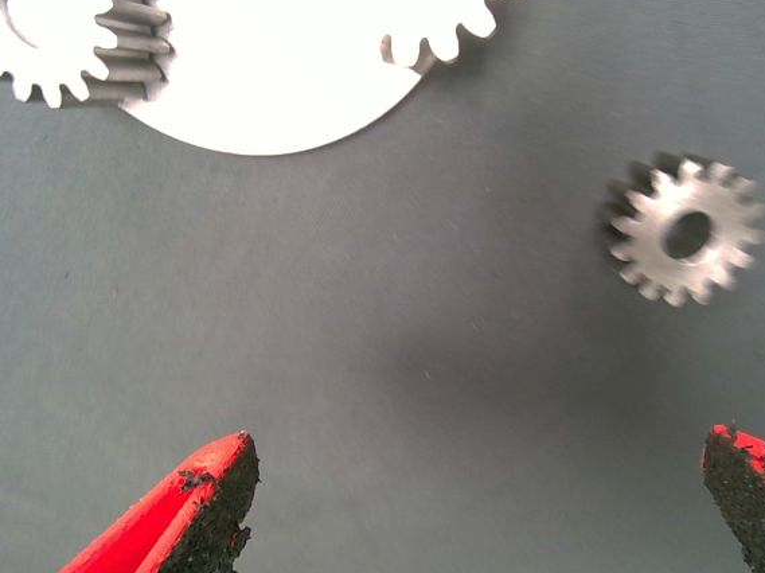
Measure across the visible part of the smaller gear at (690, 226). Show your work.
Real size ≈ 4.2 cm
Opposite edges: (652, 299), (723, 164)
Apparent size = sqrt((723 - 652)^2 + (299 - 164)^2) = 153 px
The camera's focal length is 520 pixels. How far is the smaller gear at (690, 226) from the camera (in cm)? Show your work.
Depth = focal length * real size / apparent size = 520 * 4.2 / 153 = 14.3 cm
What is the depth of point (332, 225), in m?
0.17
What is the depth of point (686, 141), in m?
0.16
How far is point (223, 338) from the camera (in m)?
0.19
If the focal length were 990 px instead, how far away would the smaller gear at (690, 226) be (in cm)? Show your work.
Depth = focal length * real size / apparent size = 990 * 4.2 / 153 = 27.2 cm
